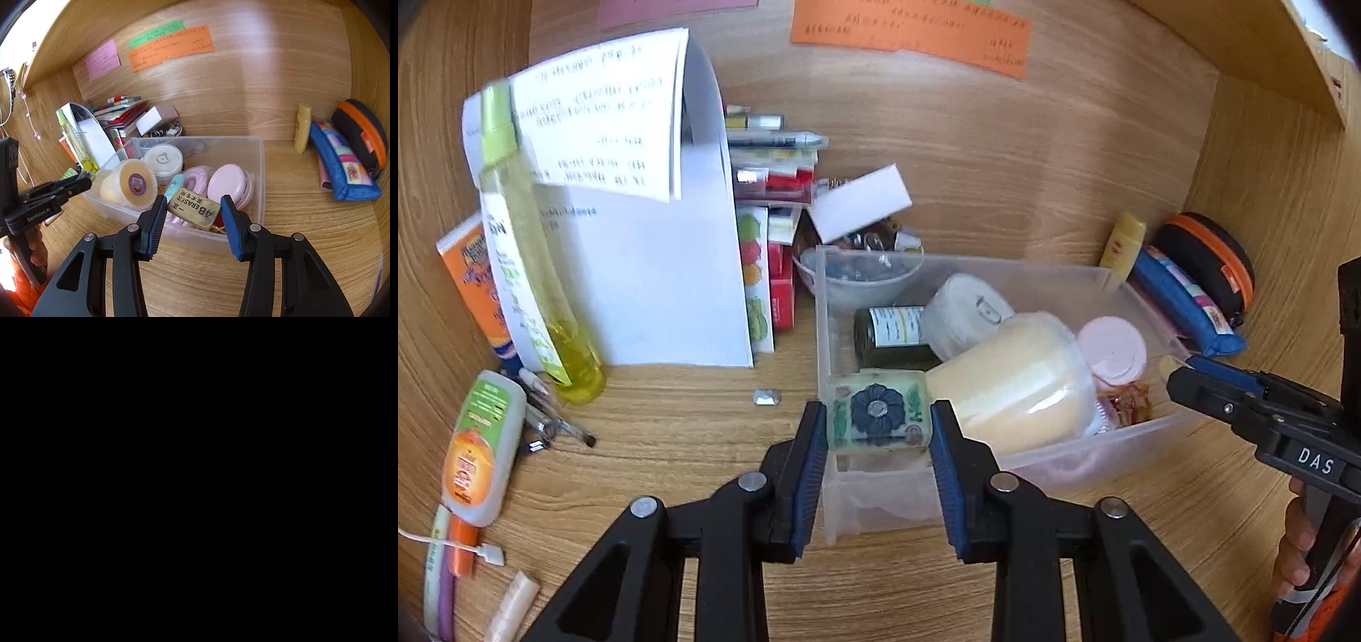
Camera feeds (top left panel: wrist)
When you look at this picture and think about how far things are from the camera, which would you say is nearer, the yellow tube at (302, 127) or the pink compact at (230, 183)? the pink compact
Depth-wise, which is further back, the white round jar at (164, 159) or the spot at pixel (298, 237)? the white round jar at (164, 159)
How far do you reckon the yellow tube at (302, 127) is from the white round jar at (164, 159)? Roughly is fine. 26 cm
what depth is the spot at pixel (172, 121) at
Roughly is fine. 35 cm
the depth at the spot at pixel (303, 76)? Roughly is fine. 20 cm
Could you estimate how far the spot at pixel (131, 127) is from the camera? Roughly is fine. 32 cm
